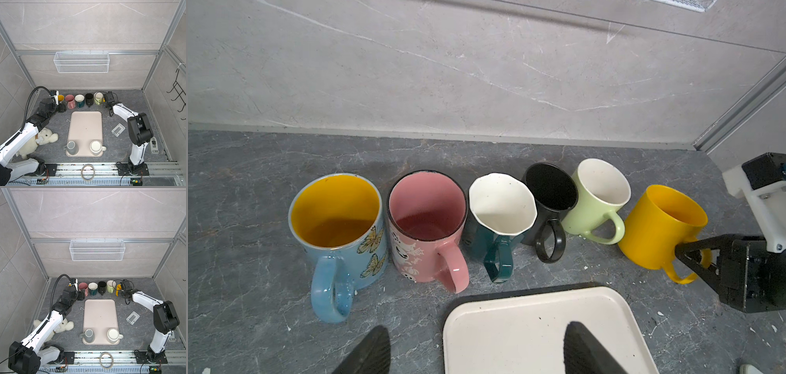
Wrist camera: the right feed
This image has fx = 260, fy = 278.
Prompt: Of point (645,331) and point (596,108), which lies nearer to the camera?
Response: Out of point (645,331) and point (596,108), closest to the camera is point (645,331).

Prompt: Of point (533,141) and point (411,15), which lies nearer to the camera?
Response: Out of point (533,141) and point (411,15), closest to the camera is point (411,15).

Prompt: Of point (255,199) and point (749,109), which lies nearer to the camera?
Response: Out of point (255,199) and point (749,109), closest to the camera is point (255,199).

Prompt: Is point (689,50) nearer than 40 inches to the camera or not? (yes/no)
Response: yes

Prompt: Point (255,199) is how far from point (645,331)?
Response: The distance from point (645,331) to point (255,199) is 22.9 inches.

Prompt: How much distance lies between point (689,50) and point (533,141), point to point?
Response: The distance separating point (689,50) and point (533,141) is roughly 13.0 inches.

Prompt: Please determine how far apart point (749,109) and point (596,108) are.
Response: The estimated distance from point (596,108) to point (749,109) is 15.6 inches.

